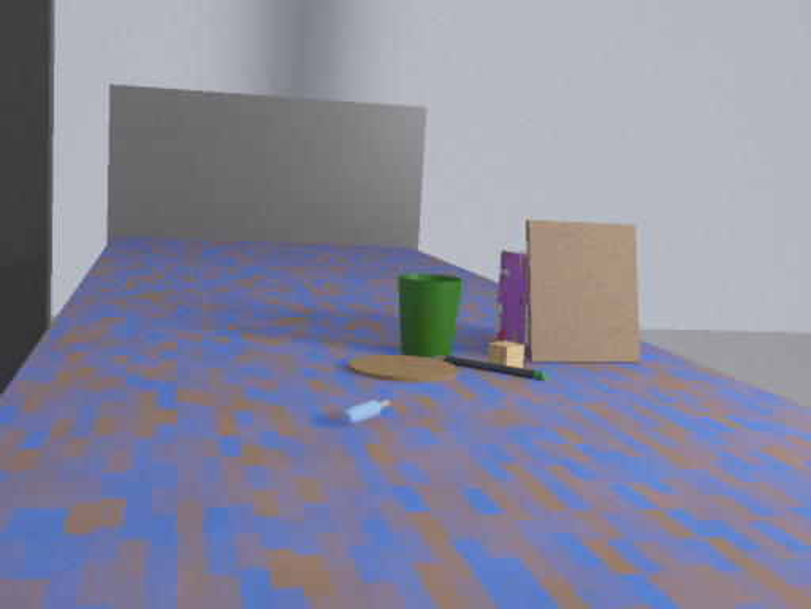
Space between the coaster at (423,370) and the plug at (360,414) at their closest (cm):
9.1 centimeters
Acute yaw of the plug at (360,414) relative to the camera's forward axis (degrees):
28°
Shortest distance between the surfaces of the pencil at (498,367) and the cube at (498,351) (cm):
0.6 centimeters
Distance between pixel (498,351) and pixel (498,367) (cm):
2.0 centimeters
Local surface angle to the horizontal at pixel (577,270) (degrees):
77°
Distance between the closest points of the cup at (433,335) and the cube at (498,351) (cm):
4.5 centimeters
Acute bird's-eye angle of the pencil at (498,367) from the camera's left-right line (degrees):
33°
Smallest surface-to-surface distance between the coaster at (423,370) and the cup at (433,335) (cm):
1.9 centimeters
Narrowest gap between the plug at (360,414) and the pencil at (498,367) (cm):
16.4 centimeters
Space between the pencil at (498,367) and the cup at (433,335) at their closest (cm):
1.6 centimeters
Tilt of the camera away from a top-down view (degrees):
82°
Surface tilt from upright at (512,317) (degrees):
0°
